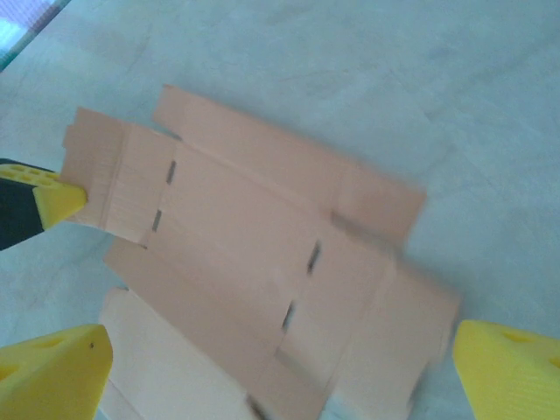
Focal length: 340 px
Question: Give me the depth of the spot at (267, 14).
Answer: 25.8 centimeters

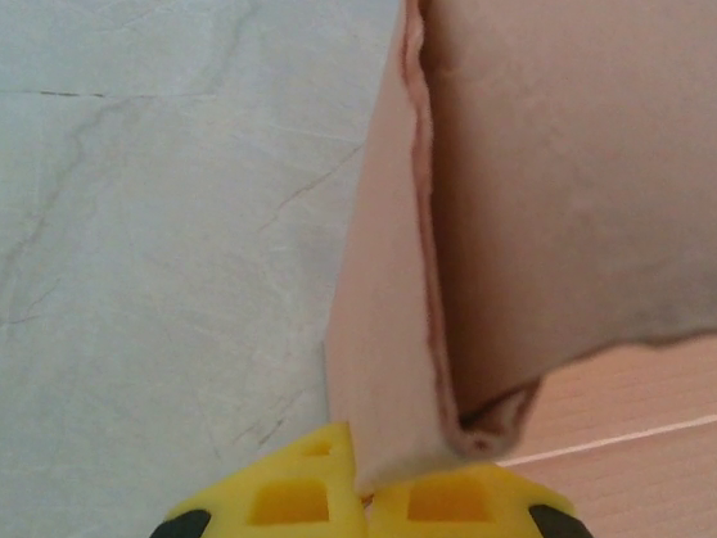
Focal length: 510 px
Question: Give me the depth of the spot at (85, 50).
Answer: 15.4 centimeters

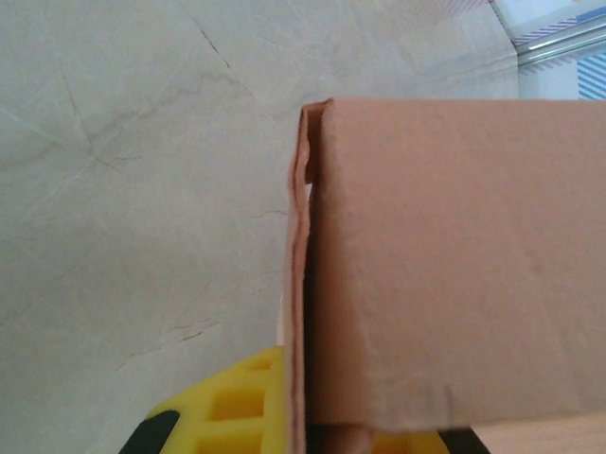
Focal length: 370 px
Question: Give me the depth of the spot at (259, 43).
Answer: 16.9 centimeters

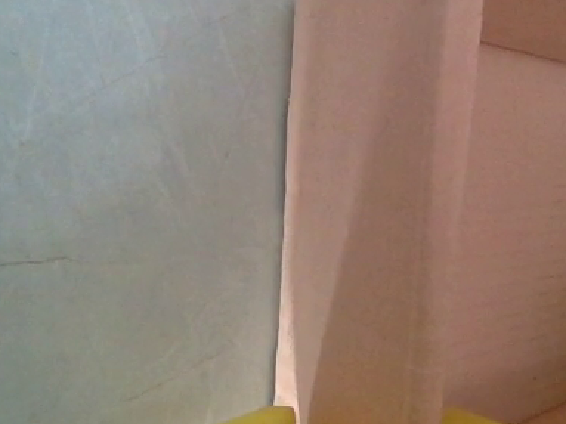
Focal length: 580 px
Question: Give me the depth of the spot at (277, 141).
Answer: 10.2 centimeters

